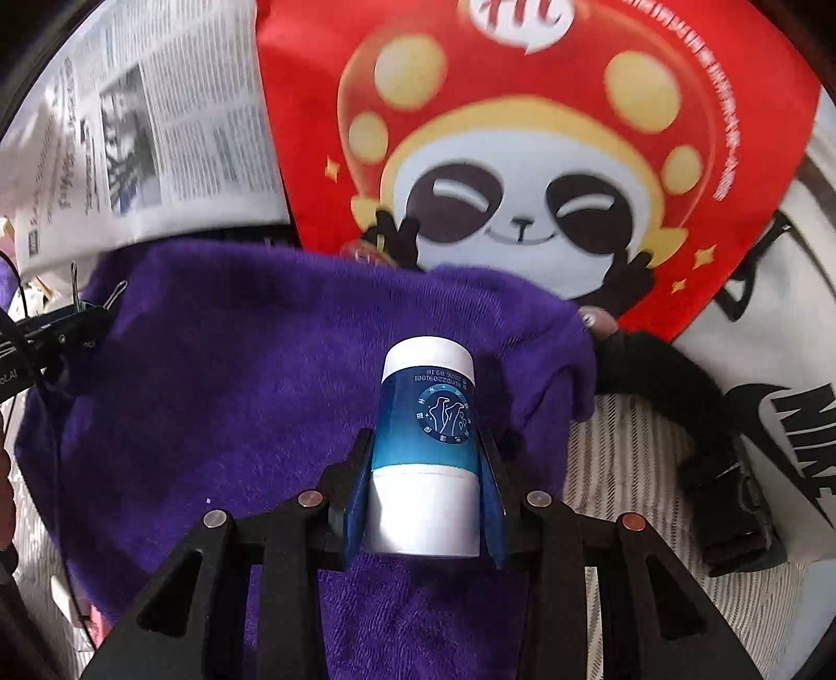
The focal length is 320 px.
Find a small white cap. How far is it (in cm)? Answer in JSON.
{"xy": [428, 350], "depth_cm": 11.0}
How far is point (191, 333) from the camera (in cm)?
15.8
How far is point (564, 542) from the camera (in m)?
0.058
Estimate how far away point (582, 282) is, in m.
0.132
